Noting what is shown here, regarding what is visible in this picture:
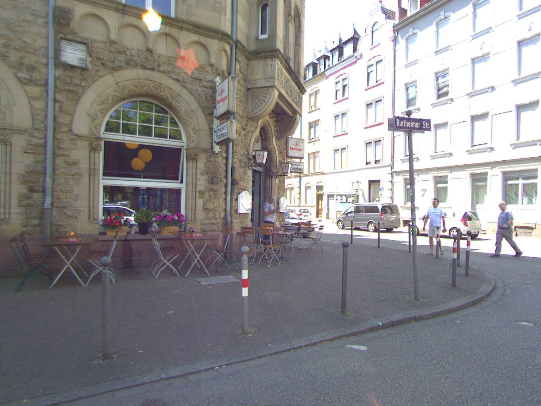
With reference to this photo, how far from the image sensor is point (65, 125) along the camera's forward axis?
649cm

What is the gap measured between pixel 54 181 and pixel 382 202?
19.9m

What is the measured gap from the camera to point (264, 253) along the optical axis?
938cm

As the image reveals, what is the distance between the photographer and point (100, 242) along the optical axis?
22.4 feet

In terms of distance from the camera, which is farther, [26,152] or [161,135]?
[161,135]

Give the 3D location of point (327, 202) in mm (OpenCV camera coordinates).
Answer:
(5938, 1, 34577)

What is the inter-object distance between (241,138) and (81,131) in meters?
3.70

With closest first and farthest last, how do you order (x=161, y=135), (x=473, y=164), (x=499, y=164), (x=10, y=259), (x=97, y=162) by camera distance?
(x=10, y=259)
(x=97, y=162)
(x=161, y=135)
(x=499, y=164)
(x=473, y=164)

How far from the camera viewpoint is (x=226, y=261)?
7973 millimetres

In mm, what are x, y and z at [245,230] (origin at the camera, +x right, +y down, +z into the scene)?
(-599, 649, 8090)

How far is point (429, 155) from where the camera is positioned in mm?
23983

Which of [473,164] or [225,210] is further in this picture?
[473,164]

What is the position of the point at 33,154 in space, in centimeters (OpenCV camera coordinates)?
(-446, -87, 631)

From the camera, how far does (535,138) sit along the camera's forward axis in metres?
18.3

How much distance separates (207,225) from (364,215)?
17023 mm

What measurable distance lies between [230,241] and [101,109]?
3969 mm

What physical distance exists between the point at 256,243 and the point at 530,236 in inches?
658

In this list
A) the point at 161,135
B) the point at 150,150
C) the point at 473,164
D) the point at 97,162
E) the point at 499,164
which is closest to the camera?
the point at 97,162

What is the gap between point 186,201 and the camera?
7.79 m

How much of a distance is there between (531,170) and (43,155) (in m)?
22.6

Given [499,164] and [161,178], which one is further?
[499,164]

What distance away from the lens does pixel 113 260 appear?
6.94m

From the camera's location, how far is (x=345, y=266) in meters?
8.05
